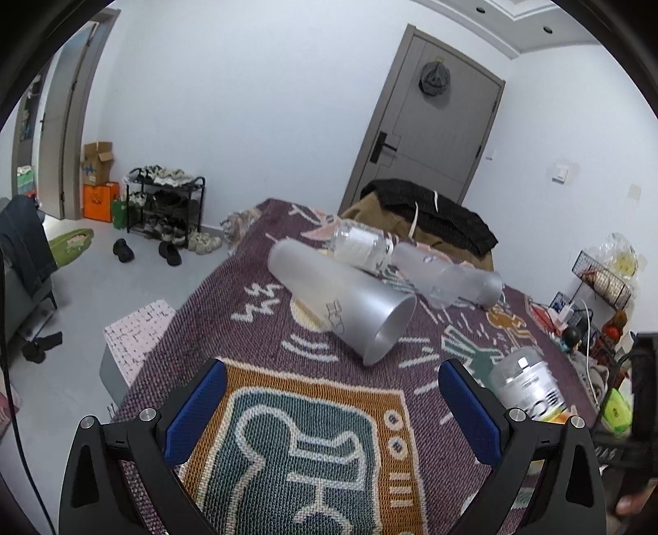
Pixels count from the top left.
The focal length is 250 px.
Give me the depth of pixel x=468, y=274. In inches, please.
18.5 in

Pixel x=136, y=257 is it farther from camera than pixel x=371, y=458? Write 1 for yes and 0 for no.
1

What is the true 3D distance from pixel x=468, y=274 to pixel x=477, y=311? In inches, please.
3.2 in

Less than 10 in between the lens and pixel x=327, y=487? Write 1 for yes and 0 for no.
1

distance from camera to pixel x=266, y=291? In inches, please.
12.3 in

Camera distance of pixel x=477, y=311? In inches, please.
18.7 in

